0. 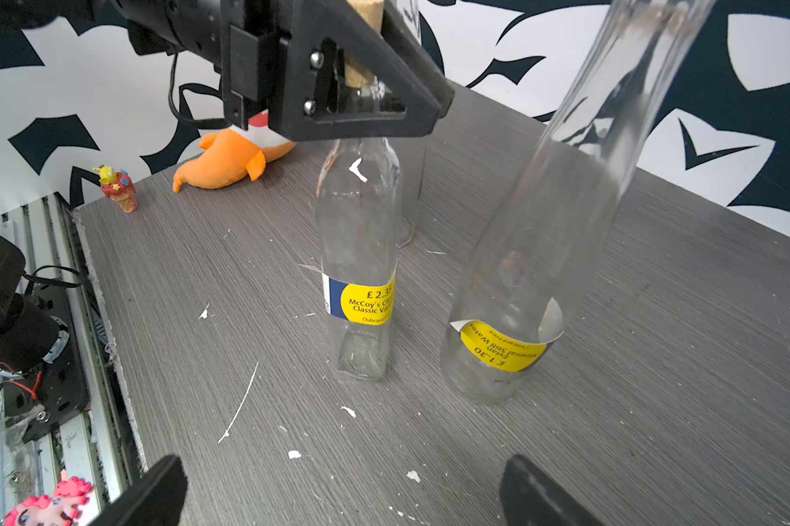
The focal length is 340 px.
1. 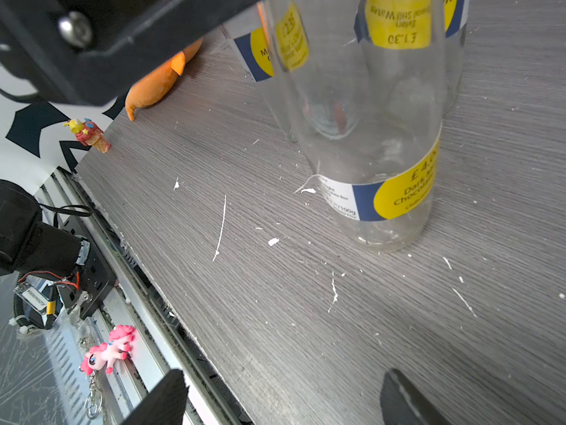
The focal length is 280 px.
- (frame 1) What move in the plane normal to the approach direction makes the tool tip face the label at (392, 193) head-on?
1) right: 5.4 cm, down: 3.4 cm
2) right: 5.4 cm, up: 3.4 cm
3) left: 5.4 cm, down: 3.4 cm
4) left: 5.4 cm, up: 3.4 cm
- 2) right: 5.4 cm, up: 3.4 cm
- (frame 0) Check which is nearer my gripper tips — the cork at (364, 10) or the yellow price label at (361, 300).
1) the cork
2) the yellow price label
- 2) the yellow price label
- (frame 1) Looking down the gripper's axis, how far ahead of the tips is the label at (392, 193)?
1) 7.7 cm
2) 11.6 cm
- 1) 7.7 cm
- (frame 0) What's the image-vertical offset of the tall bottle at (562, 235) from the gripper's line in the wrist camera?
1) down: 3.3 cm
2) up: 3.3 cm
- 2) up: 3.3 cm
